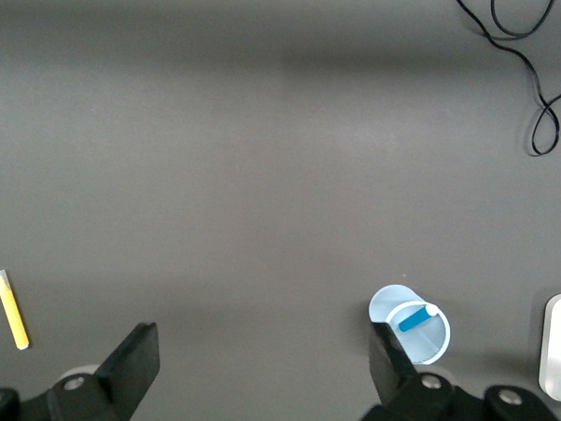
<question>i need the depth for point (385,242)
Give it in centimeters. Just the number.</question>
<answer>56.3</answer>
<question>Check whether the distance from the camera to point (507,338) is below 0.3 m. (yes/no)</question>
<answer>no</answer>
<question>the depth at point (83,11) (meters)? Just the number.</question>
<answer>0.542</answer>
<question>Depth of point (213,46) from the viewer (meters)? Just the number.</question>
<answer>0.543</answer>
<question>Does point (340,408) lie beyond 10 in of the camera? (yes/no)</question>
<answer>yes</answer>
